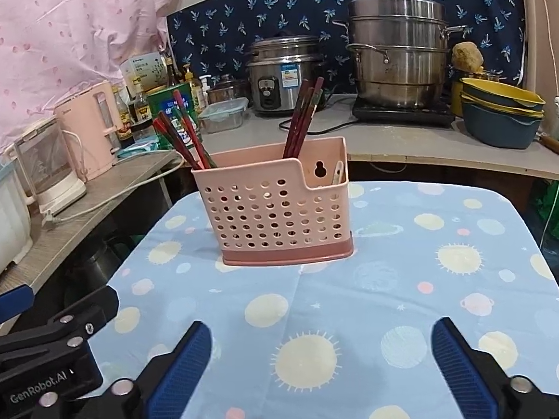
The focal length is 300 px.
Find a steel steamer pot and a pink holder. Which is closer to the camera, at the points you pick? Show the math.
Steel steamer pot: pixel (399, 34), depth ≈ 58.9 cm
Pink holder: pixel (273, 210), depth ≈ 35.2 cm
Comparison: 35.2 < 58.9
Answer: pink holder
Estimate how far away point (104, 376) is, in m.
0.263
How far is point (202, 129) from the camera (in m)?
0.859
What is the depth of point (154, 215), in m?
0.760
